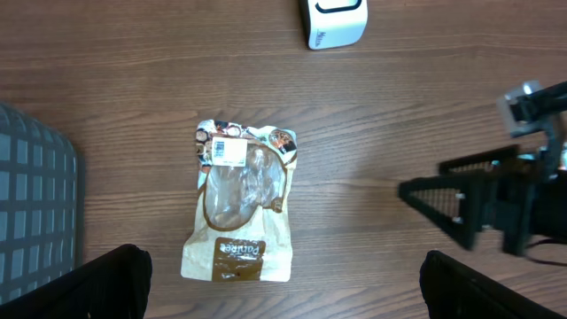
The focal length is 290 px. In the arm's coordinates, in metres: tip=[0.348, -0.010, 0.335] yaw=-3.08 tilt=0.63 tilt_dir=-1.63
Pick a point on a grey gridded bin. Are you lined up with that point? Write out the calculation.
Grey gridded bin: at (40, 160)
Going straight down, the gripper lands at: (263, 220)
Gap right in the image ≈ -0.250 m
Gap up in the image ≈ 0.066 m
Image right, in the arm's axes = (cos(yaw), sin(yaw)) = (cos(-3.08), sin(-3.08)) = (-0.998, -0.062)
Image up, in the arm's axes = (-sin(yaw), cos(yaw)) = (0.062, -0.998)
Move = gap right × image right + gap up × image up = -0.250 × (-0.998, -0.062) + 0.066 × (0.062, -0.998) = (0.254, -0.050) m
Goal = tip + move = (0.348, -0.010) + (0.254, -0.050) = (0.602, -0.060) m
Distance to move = √(0.254² + (-0.050)²) = 0.259 m
Lined up (within 0.02 m)? 0.259 ≥ 0.02, so no
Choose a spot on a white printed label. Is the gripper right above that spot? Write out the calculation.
White printed label: at (229, 147)
Going straight down, the gripper lands at: (263, 220)
Gap right in the image ≈ -0.053 m
Gap up in the image ≈ 0.102 m
Image right, in the arm's axes = (cos(yaw), sin(yaw)) = (cos(-3.08), sin(-3.08)) = (-0.998, -0.062)
Image up, in the arm's axes = (-sin(yaw), cos(yaw)) = (0.062, -0.998)
Move = gap right × image right + gap up × image up = -0.053 × (-0.998, -0.062) + 0.102 × (0.062, -0.998) = (0.059, -0.099) m
Goal = tip + move = (0.348, -0.010) + (0.059, -0.099) = (0.407, -0.109) m
Distance to move = √(0.059² + (-0.099)²) = 0.115 m
Lined up (within 0.02 m)? 0.115 ≥ 0.02, so no
